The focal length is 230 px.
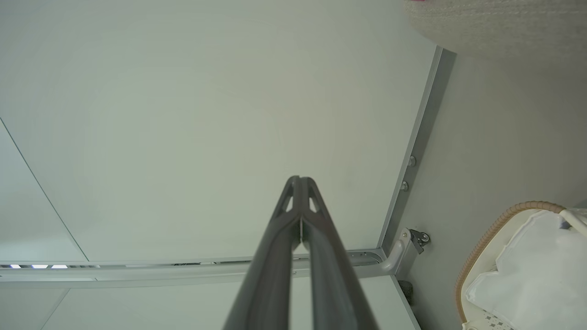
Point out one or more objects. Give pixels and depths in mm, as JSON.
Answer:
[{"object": "caster wheel", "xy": [419, 238], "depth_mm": 707}]

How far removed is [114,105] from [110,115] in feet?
0.112

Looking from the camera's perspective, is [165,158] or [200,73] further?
[165,158]

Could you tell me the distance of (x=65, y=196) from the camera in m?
0.673

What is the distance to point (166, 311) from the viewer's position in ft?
2.198

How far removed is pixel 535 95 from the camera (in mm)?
401

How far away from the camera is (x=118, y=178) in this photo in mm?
665

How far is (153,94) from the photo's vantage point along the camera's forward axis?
0.561 meters

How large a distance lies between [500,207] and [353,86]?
1.451 ft

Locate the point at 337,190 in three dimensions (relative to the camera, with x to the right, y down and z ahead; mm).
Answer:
(151, 88, 770)

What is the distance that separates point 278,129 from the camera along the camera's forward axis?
2.113 feet

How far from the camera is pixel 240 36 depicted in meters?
0.525

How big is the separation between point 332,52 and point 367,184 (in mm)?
439

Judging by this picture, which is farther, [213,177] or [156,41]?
[213,177]

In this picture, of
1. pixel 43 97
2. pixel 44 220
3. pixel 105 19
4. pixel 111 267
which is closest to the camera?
pixel 105 19

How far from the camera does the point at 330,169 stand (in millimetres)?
728

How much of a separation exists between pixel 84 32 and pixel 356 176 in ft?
2.648

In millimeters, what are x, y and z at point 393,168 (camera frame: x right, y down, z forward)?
(330, 12, 741)
